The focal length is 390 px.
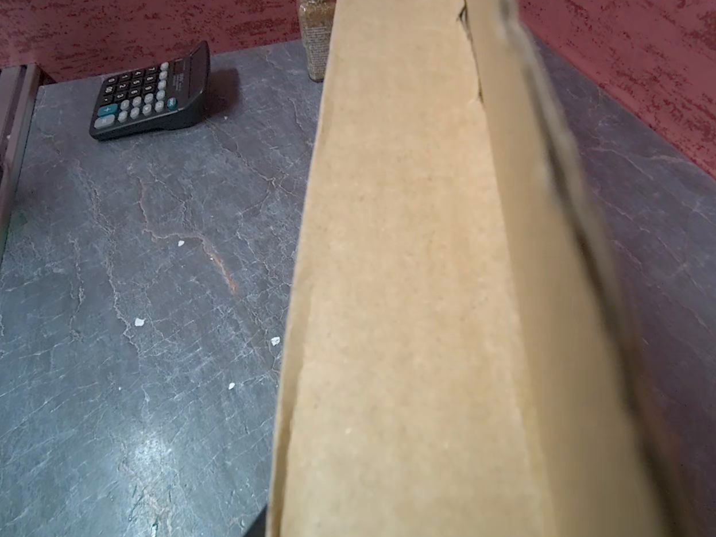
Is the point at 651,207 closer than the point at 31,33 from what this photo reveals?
Yes

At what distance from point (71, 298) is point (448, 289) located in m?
0.39

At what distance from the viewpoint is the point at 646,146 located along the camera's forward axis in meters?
0.42

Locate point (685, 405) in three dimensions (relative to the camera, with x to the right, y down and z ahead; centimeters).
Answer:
(24.7, 9.7, 26.3)

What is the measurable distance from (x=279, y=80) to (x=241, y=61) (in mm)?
79

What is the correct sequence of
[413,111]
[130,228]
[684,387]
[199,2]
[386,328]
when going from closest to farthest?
[386,328]
[413,111]
[684,387]
[130,228]
[199,2]

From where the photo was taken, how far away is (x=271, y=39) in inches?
26.50

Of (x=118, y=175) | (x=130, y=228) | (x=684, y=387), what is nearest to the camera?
(x=684, y=387)

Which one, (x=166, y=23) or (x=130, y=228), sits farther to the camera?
(x=166, y=23)

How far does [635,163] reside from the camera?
41.0 centimetres

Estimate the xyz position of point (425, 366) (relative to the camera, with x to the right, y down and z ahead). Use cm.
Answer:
(1.4, 1.8, 7.7)

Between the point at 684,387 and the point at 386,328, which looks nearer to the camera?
the point at 386,328

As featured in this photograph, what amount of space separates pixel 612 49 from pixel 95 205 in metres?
0.66

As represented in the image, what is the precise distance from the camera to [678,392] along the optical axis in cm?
26.8

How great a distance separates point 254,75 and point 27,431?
0.45m

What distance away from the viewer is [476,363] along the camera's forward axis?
76 mm

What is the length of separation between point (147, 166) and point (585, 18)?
61.4 cm

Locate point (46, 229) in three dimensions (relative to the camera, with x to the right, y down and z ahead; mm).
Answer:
(-298, -36, 419)

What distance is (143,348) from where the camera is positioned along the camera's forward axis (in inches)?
13.20

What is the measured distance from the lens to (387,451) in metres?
0.07

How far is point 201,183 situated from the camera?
442 millimetres

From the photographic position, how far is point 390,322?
83mm

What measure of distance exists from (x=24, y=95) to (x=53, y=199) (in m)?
0.22
